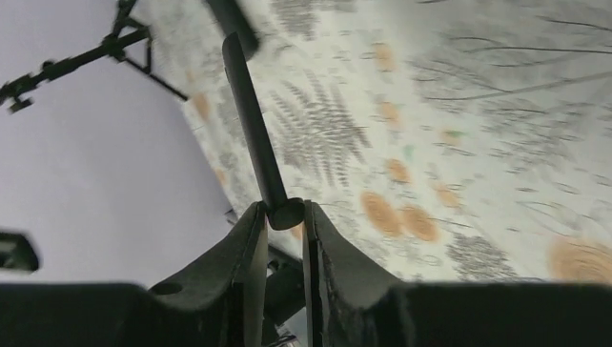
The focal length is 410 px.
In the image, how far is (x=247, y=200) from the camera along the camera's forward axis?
2.056 ft

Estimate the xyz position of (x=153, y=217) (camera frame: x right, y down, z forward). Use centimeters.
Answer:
(-29.4, 8.5, 78.4)

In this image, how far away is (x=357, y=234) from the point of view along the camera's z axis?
14.29 inches

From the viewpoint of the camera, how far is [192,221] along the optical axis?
0.821 meters

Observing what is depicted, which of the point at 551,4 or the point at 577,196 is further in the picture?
the point at 577,196

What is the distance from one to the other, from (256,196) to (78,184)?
36.4 cm

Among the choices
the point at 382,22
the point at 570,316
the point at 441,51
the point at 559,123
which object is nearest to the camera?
the point at 570,316

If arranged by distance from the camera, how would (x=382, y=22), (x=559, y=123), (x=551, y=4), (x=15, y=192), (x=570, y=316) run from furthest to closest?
(x=15, y=192), (x=382, y=22), (x=559, y=123), (x=551, y=4), (x=570, y=316)

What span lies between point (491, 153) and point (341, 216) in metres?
0.189

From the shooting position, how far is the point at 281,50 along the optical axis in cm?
30.6

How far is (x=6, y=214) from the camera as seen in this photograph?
66.6 cm

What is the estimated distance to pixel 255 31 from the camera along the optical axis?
1.068 ft

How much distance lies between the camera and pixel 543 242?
199mm

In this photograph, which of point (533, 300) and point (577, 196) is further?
point (577, 196)

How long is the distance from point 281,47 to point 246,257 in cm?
23.9

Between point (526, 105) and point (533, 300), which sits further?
point (526, 105)

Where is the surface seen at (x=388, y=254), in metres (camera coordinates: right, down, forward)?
(0.065, 0.064, 0.335)

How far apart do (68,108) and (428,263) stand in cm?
66.4

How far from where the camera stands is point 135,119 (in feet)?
2.459

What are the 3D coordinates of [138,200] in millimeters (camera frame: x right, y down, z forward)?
(-318, 51, 768)

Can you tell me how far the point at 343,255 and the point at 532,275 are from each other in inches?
6.49

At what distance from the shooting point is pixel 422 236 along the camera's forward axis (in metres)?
0.282

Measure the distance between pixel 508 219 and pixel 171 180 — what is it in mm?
687
